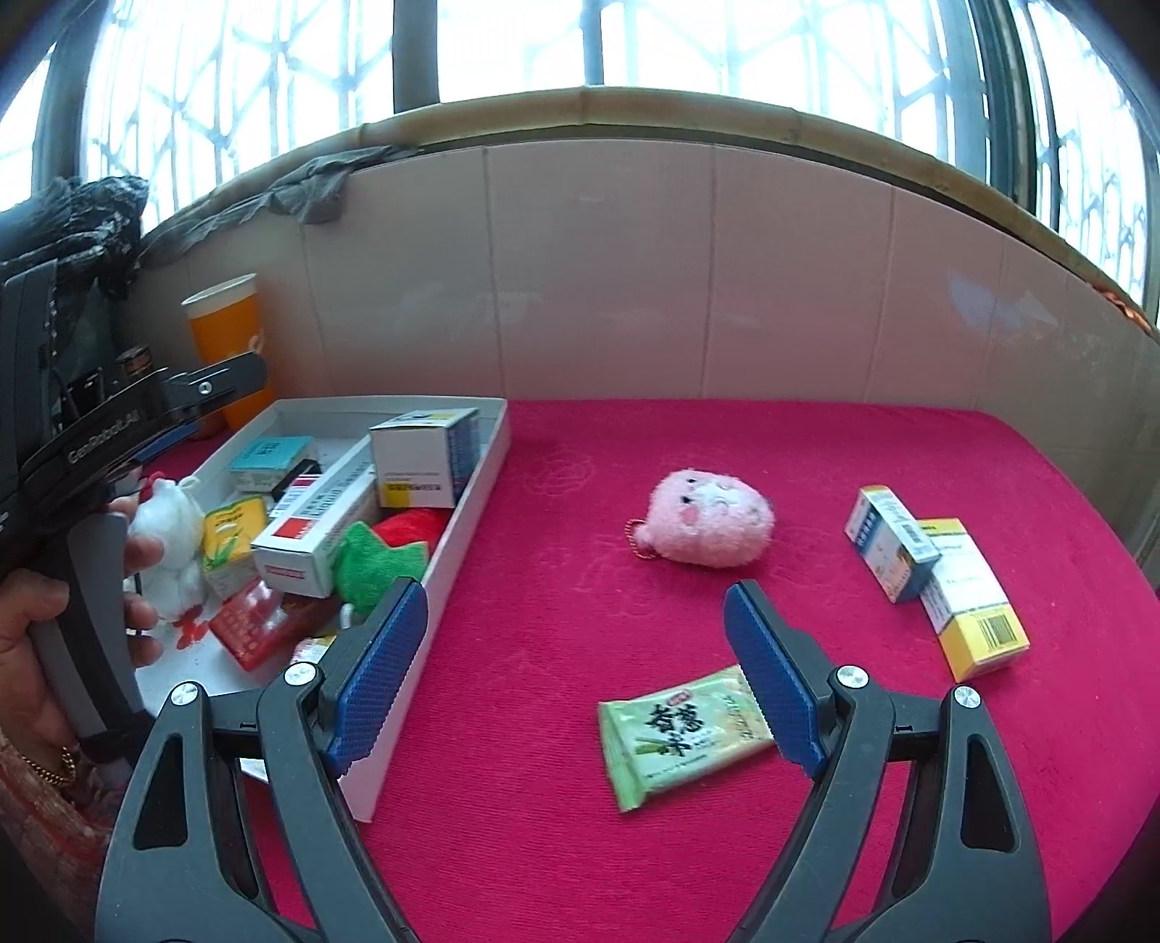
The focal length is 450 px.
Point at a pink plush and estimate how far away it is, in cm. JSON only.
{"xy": [707, 519], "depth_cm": 22.8}
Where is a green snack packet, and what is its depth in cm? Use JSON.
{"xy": [666, 738], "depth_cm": 15.7}
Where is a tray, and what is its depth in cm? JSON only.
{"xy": [336, 421], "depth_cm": 37.1}
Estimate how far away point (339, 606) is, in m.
0.216
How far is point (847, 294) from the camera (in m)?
0.355
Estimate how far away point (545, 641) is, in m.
0.214
